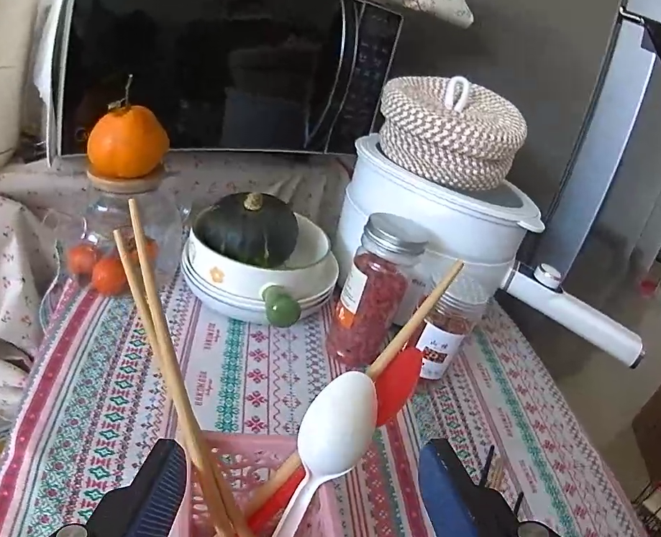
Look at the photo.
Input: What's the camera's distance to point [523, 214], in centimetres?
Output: ~45.4 centimetres
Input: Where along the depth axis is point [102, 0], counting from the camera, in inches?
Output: ~14.1 inches
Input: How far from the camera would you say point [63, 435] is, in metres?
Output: ~0.273 metres
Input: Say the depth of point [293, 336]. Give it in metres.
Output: ~0.457 metres
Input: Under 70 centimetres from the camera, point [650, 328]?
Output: No
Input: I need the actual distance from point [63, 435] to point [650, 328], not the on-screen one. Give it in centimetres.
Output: ~232.0 centimetres
